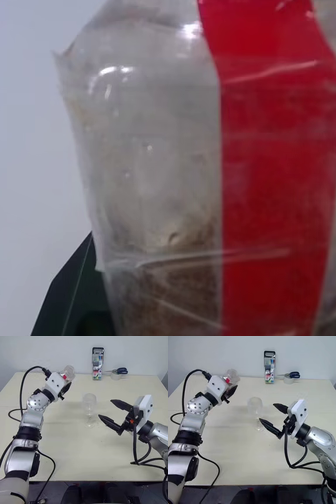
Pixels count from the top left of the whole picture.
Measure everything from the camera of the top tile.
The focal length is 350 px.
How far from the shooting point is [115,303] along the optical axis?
0.07 meters

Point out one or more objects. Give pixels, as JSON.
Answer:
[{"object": "red label strip", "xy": [270, 183]}]

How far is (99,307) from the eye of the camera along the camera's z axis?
0.06 meters

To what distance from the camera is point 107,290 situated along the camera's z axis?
66 millimetres

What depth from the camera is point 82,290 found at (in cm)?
6.4

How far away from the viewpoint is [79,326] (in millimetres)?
60

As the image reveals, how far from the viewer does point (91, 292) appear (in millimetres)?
64
